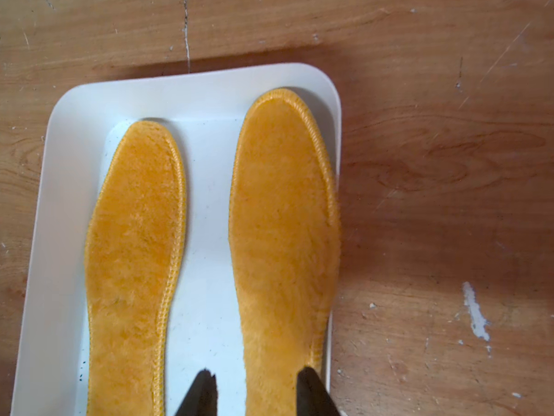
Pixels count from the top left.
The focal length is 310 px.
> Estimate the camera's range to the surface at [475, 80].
18.2 centimetres
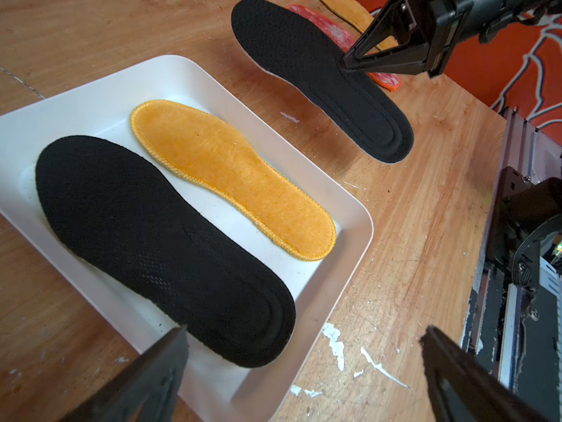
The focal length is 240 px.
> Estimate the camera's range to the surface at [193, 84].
26.4 centimetres
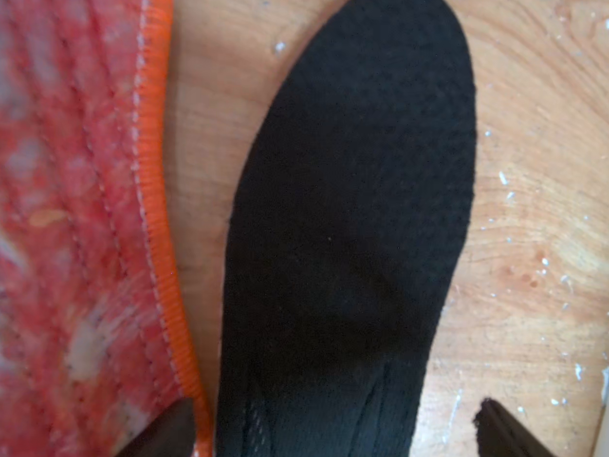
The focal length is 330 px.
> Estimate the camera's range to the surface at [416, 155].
10.6 centimetres
